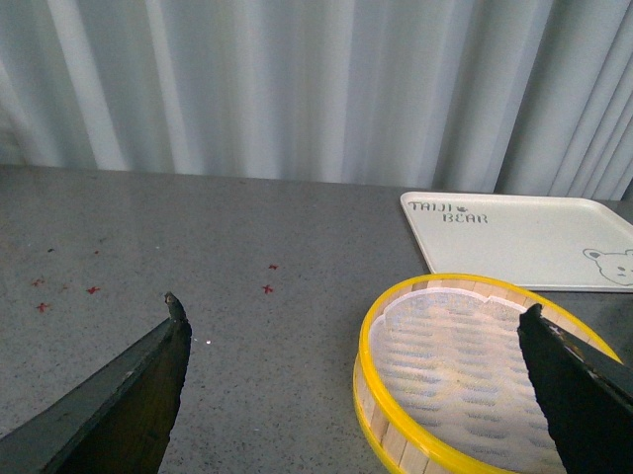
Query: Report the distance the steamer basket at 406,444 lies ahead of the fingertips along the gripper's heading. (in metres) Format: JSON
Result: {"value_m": 0.087}
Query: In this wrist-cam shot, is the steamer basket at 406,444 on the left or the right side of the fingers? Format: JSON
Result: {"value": "right"}
